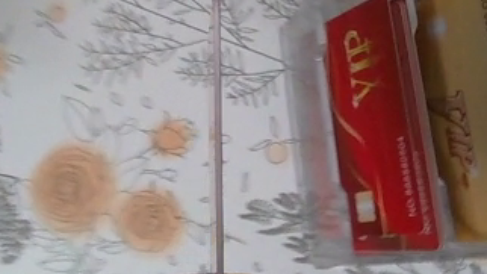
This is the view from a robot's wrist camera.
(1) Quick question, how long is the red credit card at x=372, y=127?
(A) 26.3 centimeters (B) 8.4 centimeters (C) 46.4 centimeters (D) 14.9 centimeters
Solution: B
